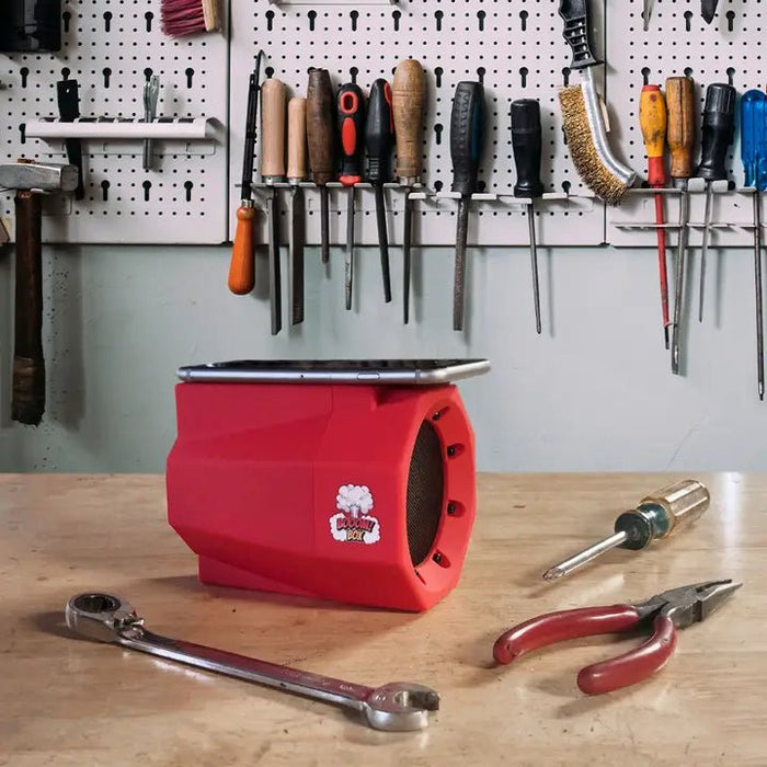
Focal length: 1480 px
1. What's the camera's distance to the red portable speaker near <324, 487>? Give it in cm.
67.9 cm
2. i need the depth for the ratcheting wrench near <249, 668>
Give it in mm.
626 mm
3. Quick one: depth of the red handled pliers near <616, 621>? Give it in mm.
662 mm
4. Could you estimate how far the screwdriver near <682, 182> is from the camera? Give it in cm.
125.3 cm
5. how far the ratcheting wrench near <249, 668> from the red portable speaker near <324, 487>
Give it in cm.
9.5 cm
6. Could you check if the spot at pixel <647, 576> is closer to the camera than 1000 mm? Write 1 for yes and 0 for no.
1
